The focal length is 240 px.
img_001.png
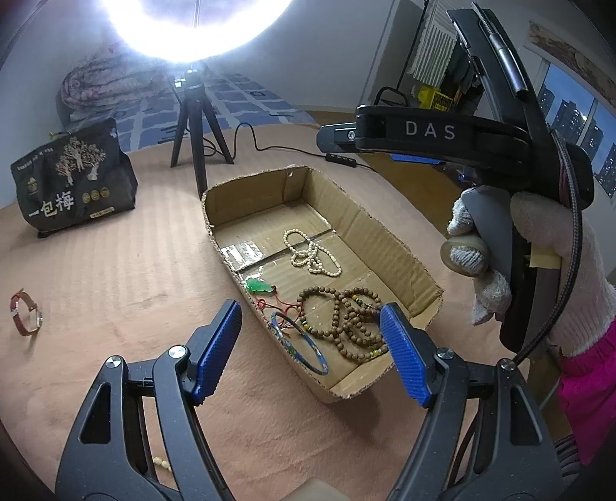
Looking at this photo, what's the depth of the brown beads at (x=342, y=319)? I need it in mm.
247 mm
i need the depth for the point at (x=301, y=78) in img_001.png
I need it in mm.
1499 mm
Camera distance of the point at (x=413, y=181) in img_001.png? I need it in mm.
1283 mm
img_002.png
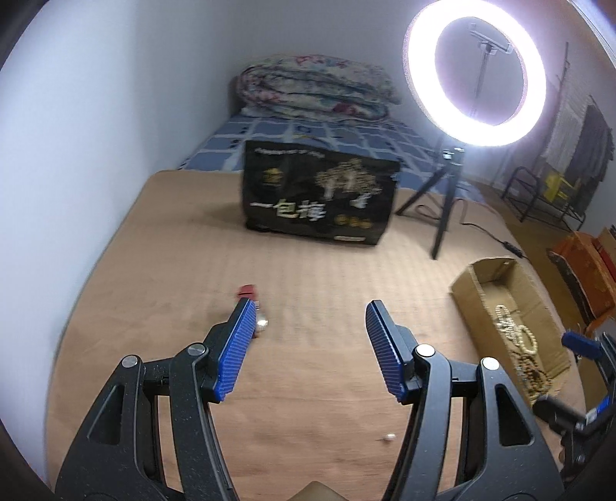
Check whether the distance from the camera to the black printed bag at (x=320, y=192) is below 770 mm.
Yes
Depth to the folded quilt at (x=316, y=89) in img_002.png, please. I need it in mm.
890 mm
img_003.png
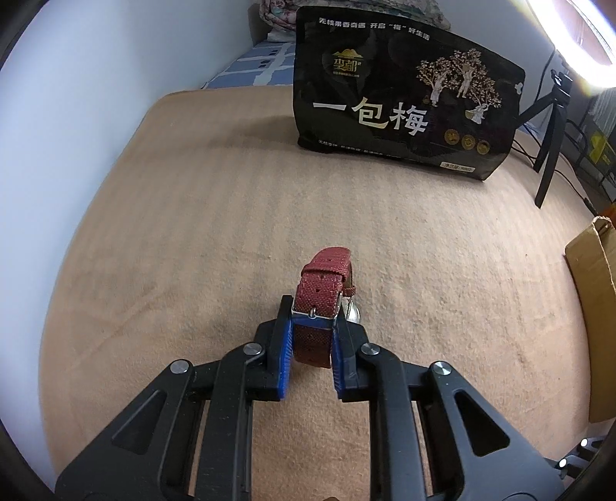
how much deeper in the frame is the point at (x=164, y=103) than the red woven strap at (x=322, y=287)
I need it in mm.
184 mm
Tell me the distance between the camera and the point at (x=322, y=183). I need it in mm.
207 mm
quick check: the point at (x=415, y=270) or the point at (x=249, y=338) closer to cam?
The point at (x=249, y=338)
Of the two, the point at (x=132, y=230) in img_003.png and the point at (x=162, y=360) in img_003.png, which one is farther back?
The point at (x=132, y=230) in img_003.png
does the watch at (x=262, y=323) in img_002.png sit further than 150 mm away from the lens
Yes
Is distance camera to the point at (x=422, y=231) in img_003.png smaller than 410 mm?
Yes
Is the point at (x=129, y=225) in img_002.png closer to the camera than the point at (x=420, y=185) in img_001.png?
Yes
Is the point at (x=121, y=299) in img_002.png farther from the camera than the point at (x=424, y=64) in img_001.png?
No
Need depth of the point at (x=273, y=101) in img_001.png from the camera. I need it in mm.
804 mm
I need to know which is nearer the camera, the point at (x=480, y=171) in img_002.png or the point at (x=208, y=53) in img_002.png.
The point at (x=208, y=53) in img_002.png
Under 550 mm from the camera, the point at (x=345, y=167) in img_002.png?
Yes
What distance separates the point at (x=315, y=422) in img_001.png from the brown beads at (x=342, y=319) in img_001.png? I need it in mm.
115 mm
